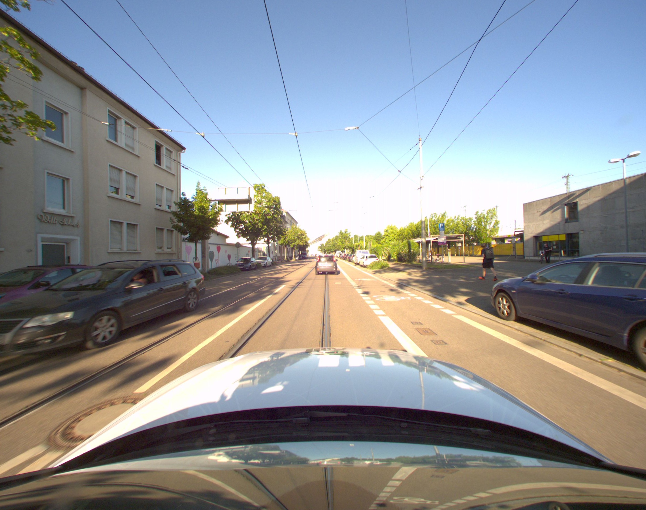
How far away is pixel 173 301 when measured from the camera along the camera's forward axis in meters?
6.26

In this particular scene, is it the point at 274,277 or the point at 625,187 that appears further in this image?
the point at 625,187

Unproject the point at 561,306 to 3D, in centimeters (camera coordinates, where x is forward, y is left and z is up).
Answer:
(430, -404, -86)

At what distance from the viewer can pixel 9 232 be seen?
9615 millimetres

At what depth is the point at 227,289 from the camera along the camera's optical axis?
1155 centimetres

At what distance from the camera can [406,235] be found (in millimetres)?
77226

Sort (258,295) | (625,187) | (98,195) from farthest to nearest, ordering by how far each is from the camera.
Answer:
(625,187) → (98,195) → (258,295)

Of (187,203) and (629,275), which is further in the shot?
(187,203)

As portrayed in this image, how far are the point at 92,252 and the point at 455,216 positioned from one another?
185 feet

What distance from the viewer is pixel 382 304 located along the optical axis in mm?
7524

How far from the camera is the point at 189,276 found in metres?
7.15

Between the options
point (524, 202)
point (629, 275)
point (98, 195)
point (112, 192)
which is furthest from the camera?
point (524, 202)

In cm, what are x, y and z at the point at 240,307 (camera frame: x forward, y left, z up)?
(755, 249, -154)

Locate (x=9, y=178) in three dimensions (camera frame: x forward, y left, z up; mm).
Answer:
(9604, 12017, 2906)

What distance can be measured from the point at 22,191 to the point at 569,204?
4331cm

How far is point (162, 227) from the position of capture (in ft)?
61.2

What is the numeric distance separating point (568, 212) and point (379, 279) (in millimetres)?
23569

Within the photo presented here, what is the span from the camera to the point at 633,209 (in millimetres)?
19550

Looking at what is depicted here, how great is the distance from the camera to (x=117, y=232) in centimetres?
1481

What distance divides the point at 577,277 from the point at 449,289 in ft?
20.0

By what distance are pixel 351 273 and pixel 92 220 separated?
626 inches

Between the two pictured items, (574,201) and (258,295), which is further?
(574,201)

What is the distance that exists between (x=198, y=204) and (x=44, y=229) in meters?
7.14
